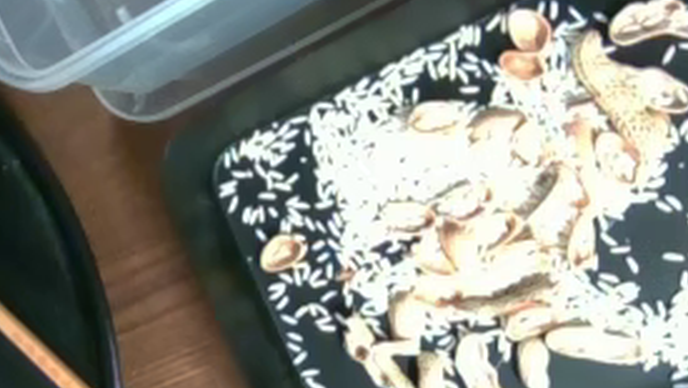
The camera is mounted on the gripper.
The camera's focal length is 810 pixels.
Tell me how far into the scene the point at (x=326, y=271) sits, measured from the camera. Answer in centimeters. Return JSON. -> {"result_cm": 31.5}
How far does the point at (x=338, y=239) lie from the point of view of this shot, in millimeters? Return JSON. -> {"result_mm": 315}
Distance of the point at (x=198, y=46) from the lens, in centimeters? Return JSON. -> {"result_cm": 28.2}
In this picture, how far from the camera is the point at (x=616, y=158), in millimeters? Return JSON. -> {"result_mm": 306}
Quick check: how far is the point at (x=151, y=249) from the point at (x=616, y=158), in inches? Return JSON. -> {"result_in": 6.9}
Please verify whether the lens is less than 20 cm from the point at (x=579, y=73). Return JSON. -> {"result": false}
